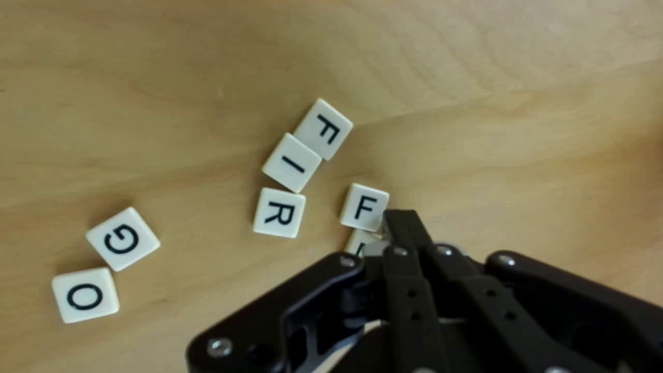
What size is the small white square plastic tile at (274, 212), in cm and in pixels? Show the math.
Physical size ≈ 1.9 cm
Edges: (256, 209), (302, 218)
Size in the image = √((302 − 256)² + (218 − 209)²) = 47 px
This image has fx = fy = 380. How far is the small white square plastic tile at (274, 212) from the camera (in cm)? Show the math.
Distance from the camera = focal length × physical size / size in the image = 380 × 1.9 / 47 = 15.4 cm
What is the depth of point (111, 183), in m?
0.141
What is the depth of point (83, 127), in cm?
13.4
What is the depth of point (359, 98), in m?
0.161
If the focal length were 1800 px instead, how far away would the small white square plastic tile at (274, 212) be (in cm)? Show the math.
Distance from the camera = focal length × physical size / size in the image = 1800 × 1.9 / 47 = 72.8 cm
